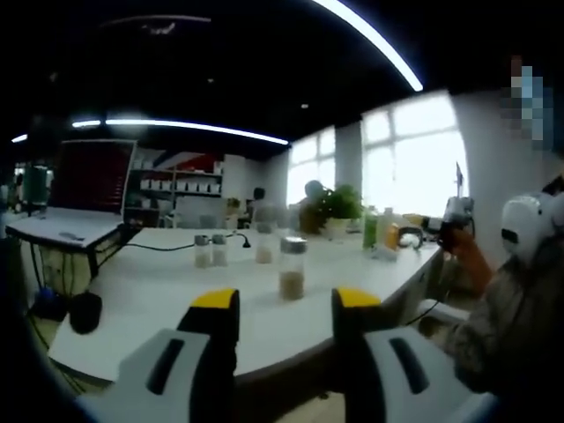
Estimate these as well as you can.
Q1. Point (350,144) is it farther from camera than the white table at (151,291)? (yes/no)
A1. yes

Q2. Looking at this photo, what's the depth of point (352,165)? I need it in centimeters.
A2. The depth is 303.2 cm.

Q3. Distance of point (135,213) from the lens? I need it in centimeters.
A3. Around 373.7 cm.

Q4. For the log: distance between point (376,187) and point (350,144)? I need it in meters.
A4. About 0.974 m.

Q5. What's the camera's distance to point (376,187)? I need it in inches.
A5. It's roughly 104.2 in from the lens.

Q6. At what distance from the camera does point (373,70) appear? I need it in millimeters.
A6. It's 1865 mm away.

